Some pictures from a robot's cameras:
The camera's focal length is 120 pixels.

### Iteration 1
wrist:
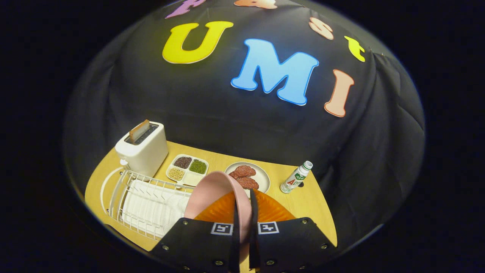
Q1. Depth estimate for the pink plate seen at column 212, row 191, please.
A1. 20.2 cm.

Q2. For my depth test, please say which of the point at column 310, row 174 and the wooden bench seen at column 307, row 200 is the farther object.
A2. The point at column 310, row 174.


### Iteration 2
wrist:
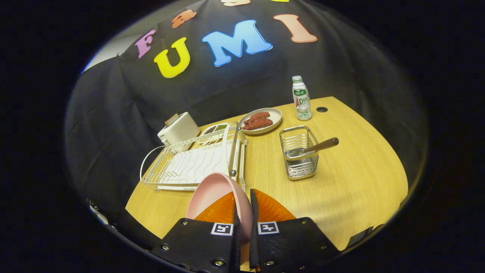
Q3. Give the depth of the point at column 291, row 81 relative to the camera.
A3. 57.5 cm.

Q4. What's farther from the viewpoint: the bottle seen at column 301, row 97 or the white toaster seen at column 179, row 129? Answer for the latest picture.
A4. The white toaster.

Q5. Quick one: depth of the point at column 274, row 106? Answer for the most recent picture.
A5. 69.8 cm.

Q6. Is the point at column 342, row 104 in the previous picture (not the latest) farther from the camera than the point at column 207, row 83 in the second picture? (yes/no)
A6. No.

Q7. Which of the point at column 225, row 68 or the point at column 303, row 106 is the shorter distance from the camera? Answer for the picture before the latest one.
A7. The point at column 225, row 68.

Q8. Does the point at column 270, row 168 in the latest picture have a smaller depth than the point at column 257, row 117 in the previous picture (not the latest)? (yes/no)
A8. Yes.

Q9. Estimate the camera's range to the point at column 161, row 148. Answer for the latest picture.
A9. 100.2 cm.

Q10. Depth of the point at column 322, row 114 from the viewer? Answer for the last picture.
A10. 47.6 cm.

